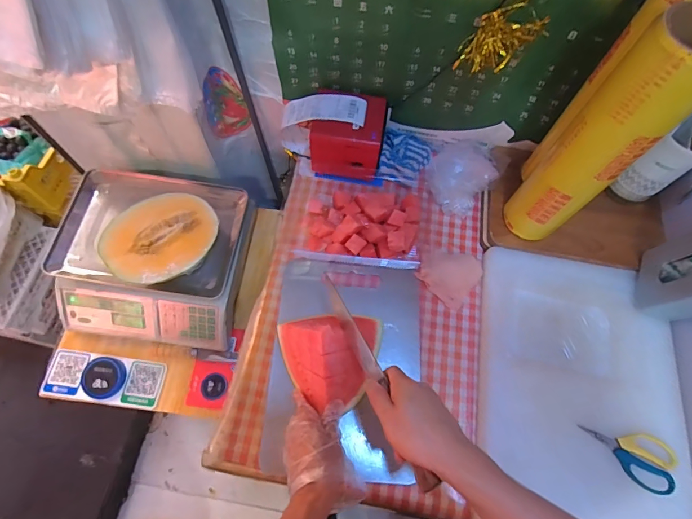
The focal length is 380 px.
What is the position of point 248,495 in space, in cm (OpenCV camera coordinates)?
(-33.3, 80.1, 130.8)

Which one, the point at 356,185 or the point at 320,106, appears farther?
the point at 356,185

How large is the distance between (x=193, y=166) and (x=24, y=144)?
52.7cm

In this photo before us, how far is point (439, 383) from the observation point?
2.003 feet

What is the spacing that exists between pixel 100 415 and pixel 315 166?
1224 mm

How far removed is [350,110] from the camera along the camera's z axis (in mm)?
663

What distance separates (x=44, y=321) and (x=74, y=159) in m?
0.588

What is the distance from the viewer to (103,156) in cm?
83.2

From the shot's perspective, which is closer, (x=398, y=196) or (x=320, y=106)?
(x=320, y=106)

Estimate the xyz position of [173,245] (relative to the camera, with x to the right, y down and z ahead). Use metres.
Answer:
(-0.303, -0.025, 0.677)

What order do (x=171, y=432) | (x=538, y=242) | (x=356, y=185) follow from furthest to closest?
1. (x=171, y=432)
2. (x=356, y=185)
3. (x=538, y=242)

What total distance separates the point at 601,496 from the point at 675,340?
28.3 cm

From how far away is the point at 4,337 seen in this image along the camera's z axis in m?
1.377

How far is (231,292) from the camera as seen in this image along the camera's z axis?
2.422 feet

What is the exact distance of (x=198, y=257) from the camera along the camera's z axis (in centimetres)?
68.4

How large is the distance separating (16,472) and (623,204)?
1.847 m

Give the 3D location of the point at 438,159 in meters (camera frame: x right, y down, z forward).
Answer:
(0.178, -0.193, 0.742)

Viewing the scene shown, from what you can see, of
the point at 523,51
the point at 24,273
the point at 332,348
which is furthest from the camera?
the point at 24,273

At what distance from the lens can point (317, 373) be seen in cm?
52.6

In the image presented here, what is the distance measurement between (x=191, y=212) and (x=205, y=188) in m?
0.145

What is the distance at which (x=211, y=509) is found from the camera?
123.6 centimetres

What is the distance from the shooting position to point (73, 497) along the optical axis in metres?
1.304
